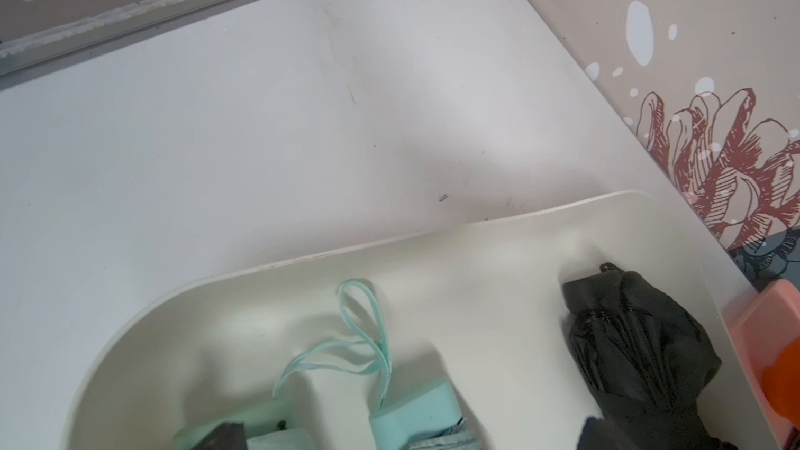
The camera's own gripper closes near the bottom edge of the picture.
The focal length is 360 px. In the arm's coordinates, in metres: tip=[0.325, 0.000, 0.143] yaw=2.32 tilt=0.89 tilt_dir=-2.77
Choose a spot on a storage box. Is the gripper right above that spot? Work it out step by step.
Storage box: pixel (489, 275)
Where the gripper would land: (321, 400)
Offset right in the image ≈ 0.124 m
Offset up in the image ≈ 0.082 m
Image right, in the arm's axes = (cos(yaw), sin(yaw)) = (cos(2.32), sin(2.32)) = (-0.681, 0.732)
Image up, in the arm's axes = (-sin(yaw), cos(yaw)) = (-0.732, -0.681)
Move = offset right × image right + offset up × image up = 0.124 × (-0.681, 0.732) + 0.082 × (-0.732, -0.681) = (-0.144, 0.035) m
Target = tip + move = (0.325, 0.000) + (-0.144, 0.035) = (0.181, 0.035) m
Distance to move = √((-0.144)² + 0.035²) = 0.148 m
Lined up (within 0.02 m)? 0.148 ≥ 0.02, so no
